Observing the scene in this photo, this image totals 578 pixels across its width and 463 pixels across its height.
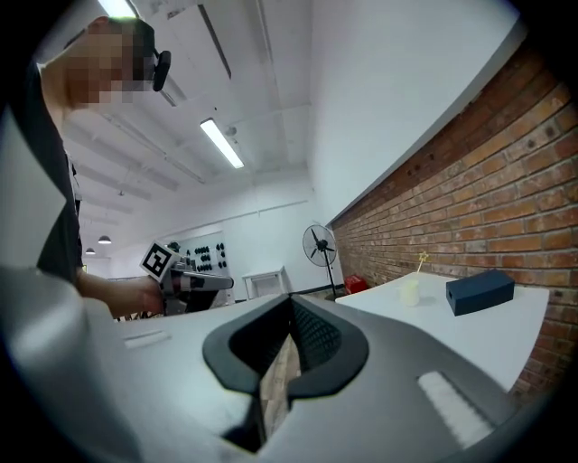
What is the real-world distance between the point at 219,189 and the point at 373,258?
12.655 ft

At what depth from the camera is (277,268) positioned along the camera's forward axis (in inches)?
114.34

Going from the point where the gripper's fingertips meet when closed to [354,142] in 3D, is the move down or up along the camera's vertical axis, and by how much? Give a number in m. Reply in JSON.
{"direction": "up", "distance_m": 0.755}

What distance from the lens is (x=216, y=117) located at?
166.9cm

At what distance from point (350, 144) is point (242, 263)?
10.492 feet

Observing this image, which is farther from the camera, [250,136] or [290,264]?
[290,264]

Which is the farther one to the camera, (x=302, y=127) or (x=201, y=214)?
(x=201, y=214)

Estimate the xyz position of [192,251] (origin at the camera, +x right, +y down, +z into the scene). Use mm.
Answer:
(-2853, 659, 3437)

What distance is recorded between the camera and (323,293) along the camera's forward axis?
2.73 metres

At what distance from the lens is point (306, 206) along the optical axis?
3.19 m

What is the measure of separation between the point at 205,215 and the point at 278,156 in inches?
98.93

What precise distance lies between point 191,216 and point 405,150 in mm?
4579

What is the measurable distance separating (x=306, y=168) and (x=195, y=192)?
129.50 inches

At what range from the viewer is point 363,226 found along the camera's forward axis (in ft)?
4.77

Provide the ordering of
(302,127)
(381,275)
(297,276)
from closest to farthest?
(381,275)
(302,127)
(297,276)

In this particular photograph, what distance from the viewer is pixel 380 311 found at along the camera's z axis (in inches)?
19.11

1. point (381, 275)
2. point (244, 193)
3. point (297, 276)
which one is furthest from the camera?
point (244, 193)

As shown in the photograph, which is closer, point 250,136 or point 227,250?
point 250,136

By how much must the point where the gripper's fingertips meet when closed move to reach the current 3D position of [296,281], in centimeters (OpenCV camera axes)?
(13.8, 115.7, 291.1)

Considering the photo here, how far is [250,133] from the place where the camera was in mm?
2162

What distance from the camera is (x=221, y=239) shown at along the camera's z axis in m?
3.37

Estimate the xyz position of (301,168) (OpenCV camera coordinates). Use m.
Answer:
(0.261, -1.547, 3.304)

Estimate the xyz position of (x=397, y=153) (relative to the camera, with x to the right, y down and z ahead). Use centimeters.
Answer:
(55.9, -39.7, 55.0)

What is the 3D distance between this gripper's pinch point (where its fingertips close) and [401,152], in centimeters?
82.9

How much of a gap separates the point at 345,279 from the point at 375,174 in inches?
56.15

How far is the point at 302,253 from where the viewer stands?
3.08m

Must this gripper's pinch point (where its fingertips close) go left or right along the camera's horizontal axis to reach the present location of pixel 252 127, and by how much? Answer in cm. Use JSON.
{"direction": "left", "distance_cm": 67.7}
